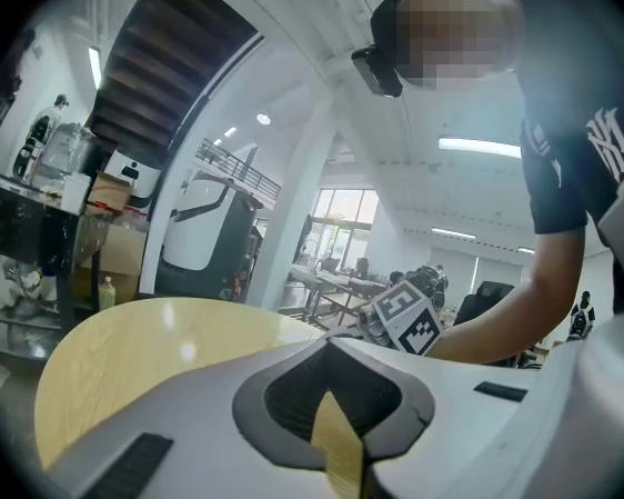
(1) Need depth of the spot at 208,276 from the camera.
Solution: It's 51.6 in away.
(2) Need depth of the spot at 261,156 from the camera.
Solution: It's 259.9 in away.
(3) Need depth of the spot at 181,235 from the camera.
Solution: It's 46.7 in away.
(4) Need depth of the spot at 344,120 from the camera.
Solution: It's 67.5 in away.
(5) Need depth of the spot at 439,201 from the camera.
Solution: It's 114.1 in away.
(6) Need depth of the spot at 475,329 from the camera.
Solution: It's 6.2 in away.
